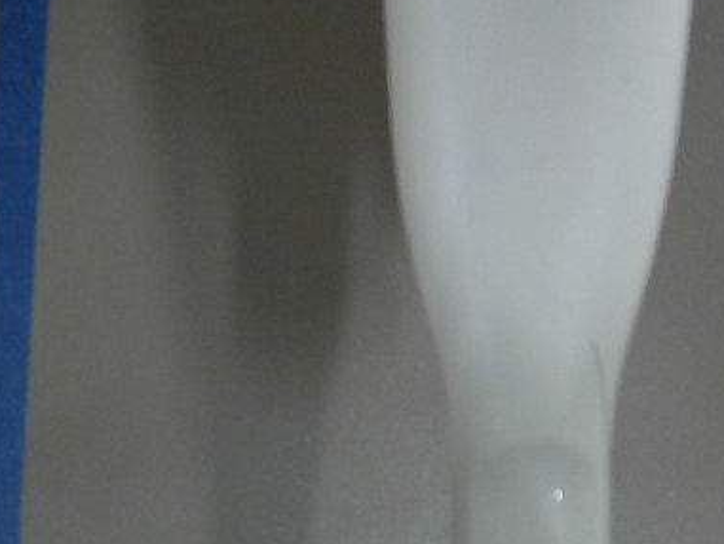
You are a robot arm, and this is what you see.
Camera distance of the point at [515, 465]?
~12.3 cm
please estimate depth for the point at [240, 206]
~20.6 cm
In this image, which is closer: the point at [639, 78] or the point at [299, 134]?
the point at [639, 78]
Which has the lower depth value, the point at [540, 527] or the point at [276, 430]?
the point at [540, 527]
